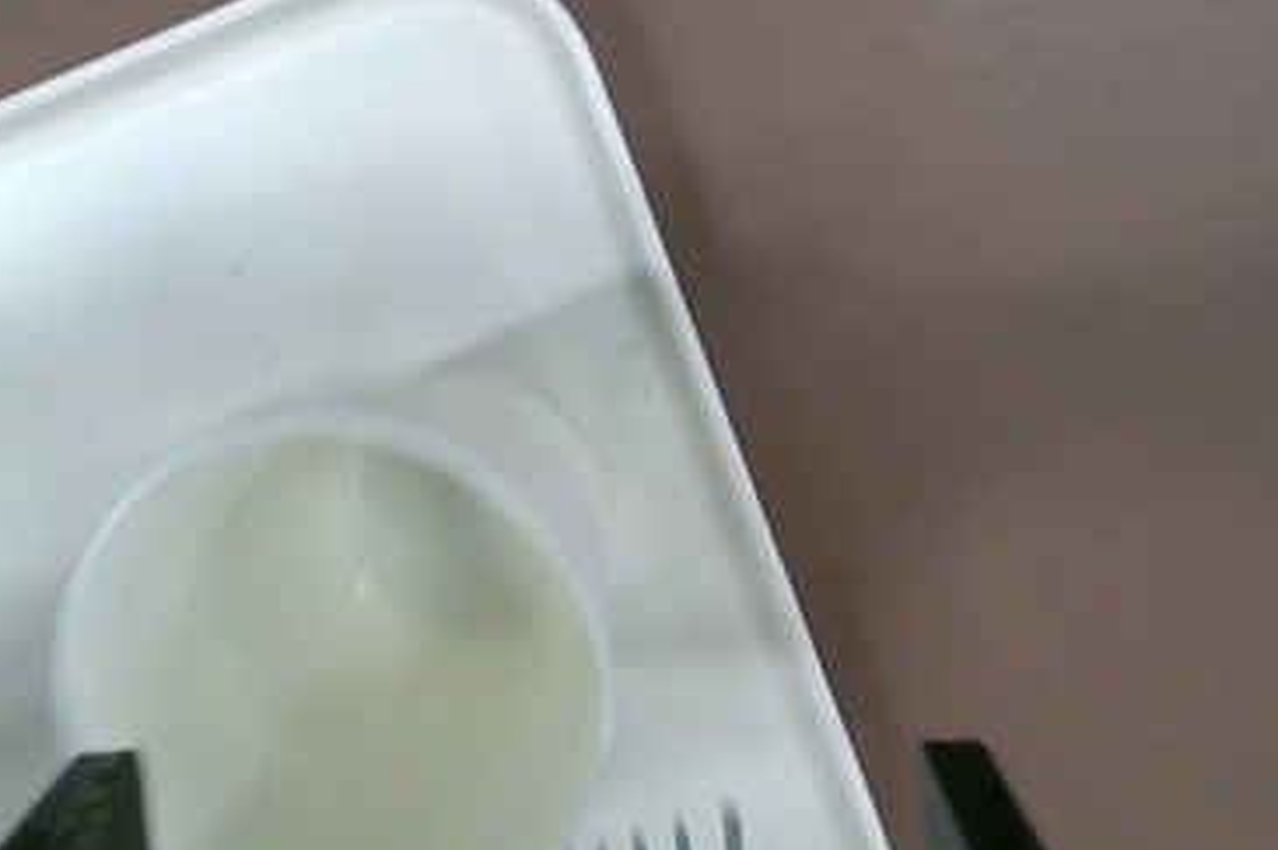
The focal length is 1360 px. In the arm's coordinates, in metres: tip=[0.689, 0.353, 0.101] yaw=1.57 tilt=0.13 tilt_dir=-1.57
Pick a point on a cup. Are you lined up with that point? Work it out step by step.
Cup: pixel (334, 683)
Spot straight below the gripper: (628, 542)
Gap right in the picture ≈ -0.055 m
Gap up in the picture ≈ -0.026 m
Picture right, in the arm's axes = (cos(yaw), sin(yaw)) = (cos(1.57), sin(1.57)) = (0.001, 1.000)
Picture up, in the arm's axes = (-sin(yaw), cos(yaw)) = (-1.000, 0.001)
Move = gap right × picture right + gap up × picture up = -0.055 × (0.001, 1.000) + (-0.026) × (-1.000, 0.001) = (0.026, -0.055) m
Goal = tip + move = (0.689, 0.353) + (0.026, -0.055) = (0.715, 0.298) m
Length of the move = √(0.026² + (-0.055)²) = 0.061 m
Lined up (within 0.02 m)? 0.061 ≥ 0.02, so no
